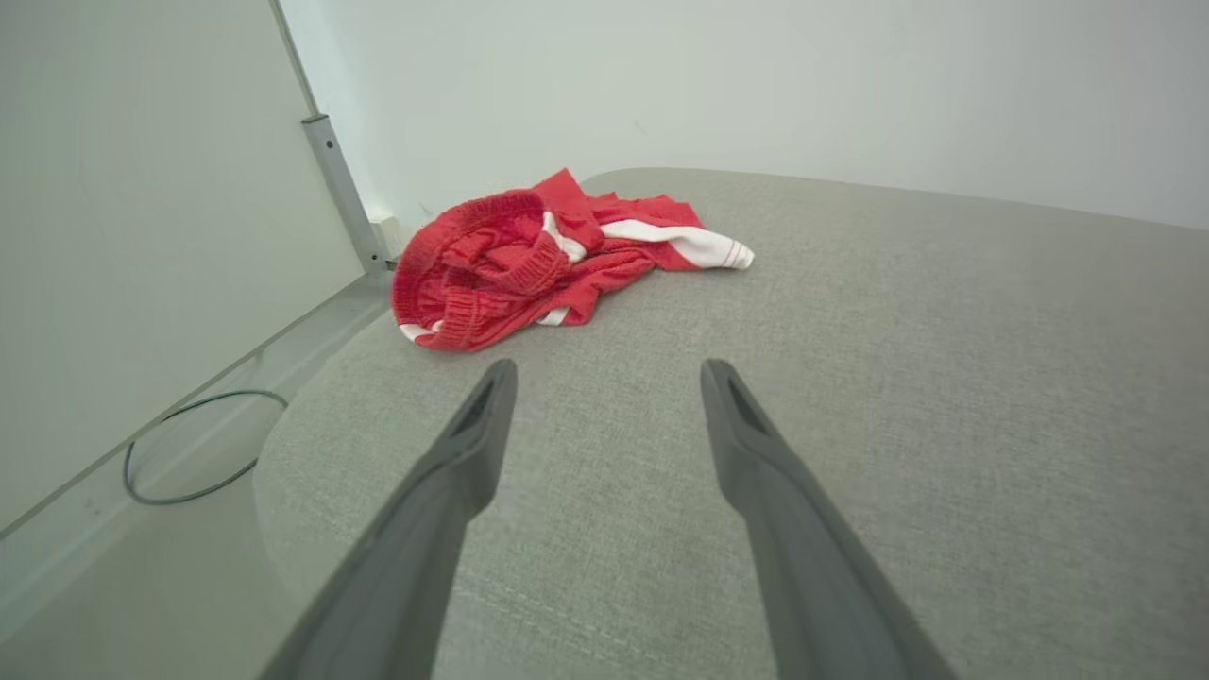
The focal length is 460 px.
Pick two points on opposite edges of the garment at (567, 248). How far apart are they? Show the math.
Physical span ≈ 23.2 cm
Opposite edges: (393, 307), (690, 207)
Span in the image = √((690 − 393)² + (307 − 207)²) = 313 px
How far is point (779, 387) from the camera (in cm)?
22.9
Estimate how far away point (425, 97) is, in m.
0.733
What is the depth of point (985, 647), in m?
0.149
